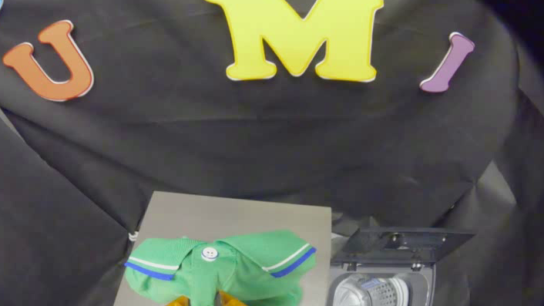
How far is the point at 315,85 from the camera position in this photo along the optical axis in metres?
0.60

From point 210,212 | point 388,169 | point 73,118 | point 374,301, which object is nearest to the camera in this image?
point 210,212

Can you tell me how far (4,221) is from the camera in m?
0.43

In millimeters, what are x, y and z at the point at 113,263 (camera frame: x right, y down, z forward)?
(-873, 696, 1051)

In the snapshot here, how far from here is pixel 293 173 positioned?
3.099ft

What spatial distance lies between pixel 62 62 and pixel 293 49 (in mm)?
562

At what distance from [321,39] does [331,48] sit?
0.03m

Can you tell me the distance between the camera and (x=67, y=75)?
46.0 centimetres

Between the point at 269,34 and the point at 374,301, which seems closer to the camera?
the point at 269,34

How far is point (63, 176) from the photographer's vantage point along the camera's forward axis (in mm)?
687

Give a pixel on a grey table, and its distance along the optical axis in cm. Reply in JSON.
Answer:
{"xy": [247, 214], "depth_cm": 44.6}

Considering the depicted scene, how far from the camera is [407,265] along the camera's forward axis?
567mm

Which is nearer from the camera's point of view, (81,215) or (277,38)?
(277,38)

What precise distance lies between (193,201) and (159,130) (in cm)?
33.2

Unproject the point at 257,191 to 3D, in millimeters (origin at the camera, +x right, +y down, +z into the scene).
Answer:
(-59, 186, 1039)

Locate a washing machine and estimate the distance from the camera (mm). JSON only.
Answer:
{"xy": [377, 303], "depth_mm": 698}

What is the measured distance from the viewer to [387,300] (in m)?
0.63

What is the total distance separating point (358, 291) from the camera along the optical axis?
2.753 feet

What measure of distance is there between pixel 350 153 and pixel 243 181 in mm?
430
